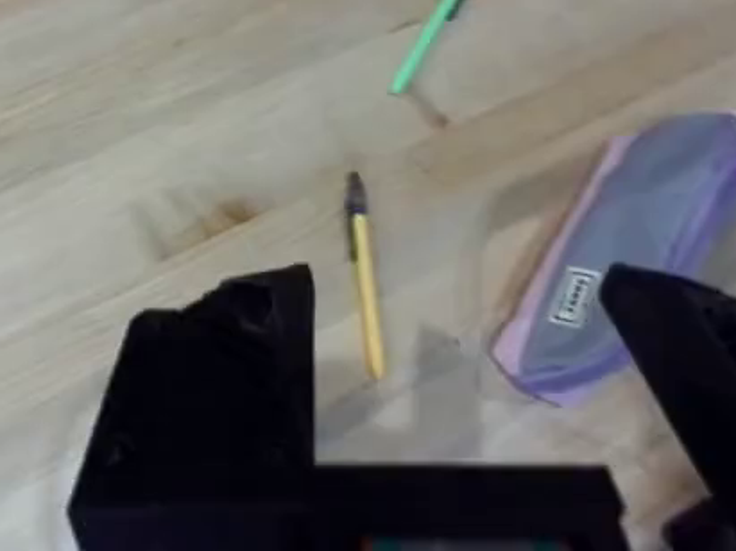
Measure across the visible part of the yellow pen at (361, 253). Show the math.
Actual span ~ 14.6 cm
Endpoints: (352, 172), (375, 378)
Apparent span = sqrt((375 - 352)**2 + (378 - 172)**2) = 207 px
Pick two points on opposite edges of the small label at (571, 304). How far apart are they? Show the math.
Actual span ~ 3.8 cm
Endpoints: (564, 324), (584, 271)
Apparent span = sqrt((584 - 564)**2 + (324 - 271)**2) = 57 px
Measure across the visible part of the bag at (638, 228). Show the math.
Actual span ~ 22.4 cm
Endpoints: (518, 385), (726, 114)
Apparent span = sqrt((726 - 518)**2 + (385 - 114)**2) = 342 px
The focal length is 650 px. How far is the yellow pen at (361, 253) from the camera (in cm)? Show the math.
Depth = focal length * actual span / apparent span = 650 * 14.6 / 207 = 45.8 cm
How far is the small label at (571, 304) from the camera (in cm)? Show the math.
Depth = focal length * actual span / apparent span = 650 * 3.8 / 57 = 43.3 cm
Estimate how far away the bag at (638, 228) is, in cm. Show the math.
Depth = focal length * actual span / apparent span = 650 * 22.4 / 342 = 42.6 cm
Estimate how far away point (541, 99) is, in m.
0.511
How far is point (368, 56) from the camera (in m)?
0.501
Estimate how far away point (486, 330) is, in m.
0.460
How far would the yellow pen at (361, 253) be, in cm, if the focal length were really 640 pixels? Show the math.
Depth = focal length * actual span / apparent span = 640 * 14.6 / 207 = 45.1 cm
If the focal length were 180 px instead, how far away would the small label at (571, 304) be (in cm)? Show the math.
Depth = focal length * actual span / apparent span = 180 * 3.8 / 57 = 12.0 cm
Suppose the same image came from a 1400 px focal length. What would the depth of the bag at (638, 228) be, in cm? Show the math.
Depth = focal length * actual span / apparent span = 1400 * 22.4 / 342 = 91.7 cm
